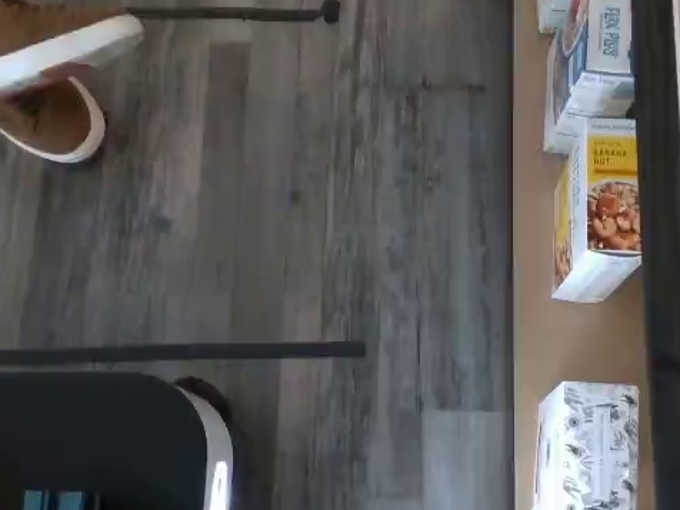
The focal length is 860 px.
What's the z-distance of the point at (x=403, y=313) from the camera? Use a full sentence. The depth of the point at (x=403, y=313) is 104.5 centimeters.
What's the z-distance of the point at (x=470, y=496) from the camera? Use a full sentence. The depth of the point at (x=470, y=496) is 98.5 centimeters.
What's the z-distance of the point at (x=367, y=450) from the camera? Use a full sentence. The depth of the point at (x=367, y=450) is 101.1 centimeters.
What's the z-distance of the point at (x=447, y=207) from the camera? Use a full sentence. The depth of the point at (x=447, y=207) is 107.2 centimeters.
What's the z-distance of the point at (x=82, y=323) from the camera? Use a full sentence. The depth of the point at (x=82, y=323) is 108.6 centimeters.
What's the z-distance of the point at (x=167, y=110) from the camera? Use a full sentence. The depth of the point at (x=167, y=110) is 114.2 centimeters.
